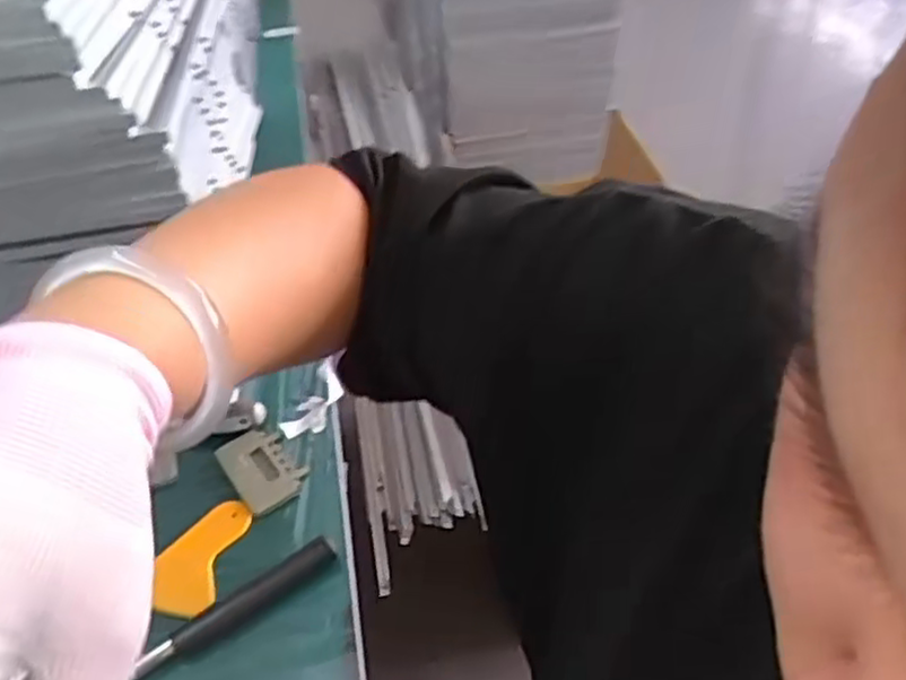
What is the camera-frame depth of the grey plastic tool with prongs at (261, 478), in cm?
68.4
